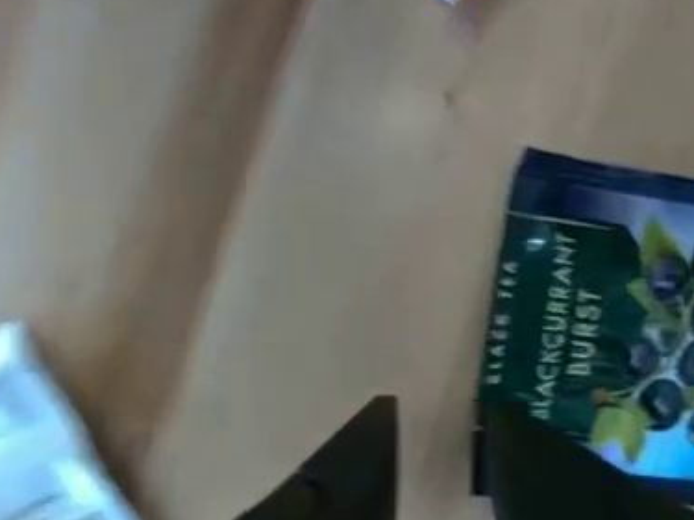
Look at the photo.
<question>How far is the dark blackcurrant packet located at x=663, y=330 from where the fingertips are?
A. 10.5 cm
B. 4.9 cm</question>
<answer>B.</answer>
